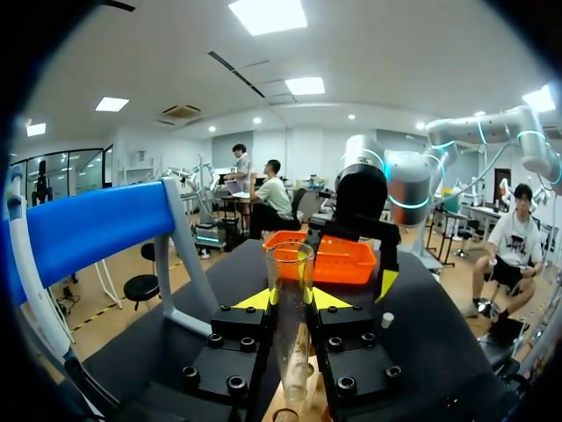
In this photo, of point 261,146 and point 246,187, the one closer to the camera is point 246,187.
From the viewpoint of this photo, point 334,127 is 480 cm away.
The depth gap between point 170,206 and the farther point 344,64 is 160 cm.
